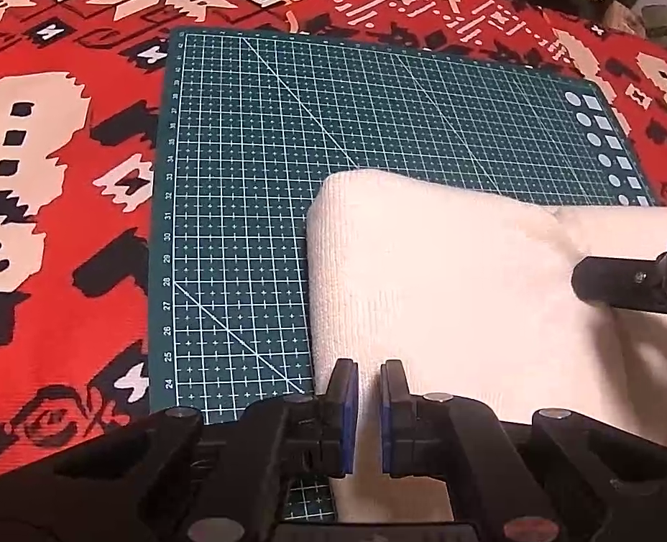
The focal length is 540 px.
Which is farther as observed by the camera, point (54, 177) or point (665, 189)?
point (665, 189)

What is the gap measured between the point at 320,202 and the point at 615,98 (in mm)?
289

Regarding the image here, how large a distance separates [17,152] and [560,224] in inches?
10.06

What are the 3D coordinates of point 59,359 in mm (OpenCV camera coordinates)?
(-101, 33, 176)

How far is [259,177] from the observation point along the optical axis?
0.235 metres

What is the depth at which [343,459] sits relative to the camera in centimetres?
10.8

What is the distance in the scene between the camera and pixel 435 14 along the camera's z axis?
0.348 metres

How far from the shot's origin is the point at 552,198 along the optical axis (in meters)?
0.277

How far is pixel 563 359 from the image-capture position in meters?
0.198

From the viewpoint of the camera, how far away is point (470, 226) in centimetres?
20.7

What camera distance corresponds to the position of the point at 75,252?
0.198m

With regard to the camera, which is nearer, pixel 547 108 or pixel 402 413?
pixel 402 413

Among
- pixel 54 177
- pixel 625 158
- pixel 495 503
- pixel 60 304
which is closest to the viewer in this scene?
pixel 495 503

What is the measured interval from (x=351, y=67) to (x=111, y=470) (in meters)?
0.260

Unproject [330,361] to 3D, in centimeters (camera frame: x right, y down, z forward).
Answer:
(-0.1, 3.0, 17.4)

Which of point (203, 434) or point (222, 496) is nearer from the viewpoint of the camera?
point (222, 496)

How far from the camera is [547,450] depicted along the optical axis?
0.084 metres

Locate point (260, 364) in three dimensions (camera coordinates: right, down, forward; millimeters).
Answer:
(-27, 34, 195)

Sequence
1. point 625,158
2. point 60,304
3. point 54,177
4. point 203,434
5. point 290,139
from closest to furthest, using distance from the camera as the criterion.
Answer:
point 203,434 → point 60,304 → point 54,177 → point 290,139 → point 625,158

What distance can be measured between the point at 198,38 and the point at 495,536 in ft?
0.928

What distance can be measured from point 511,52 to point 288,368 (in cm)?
28.3

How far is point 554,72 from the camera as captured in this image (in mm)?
349

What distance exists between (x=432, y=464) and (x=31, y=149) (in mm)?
216
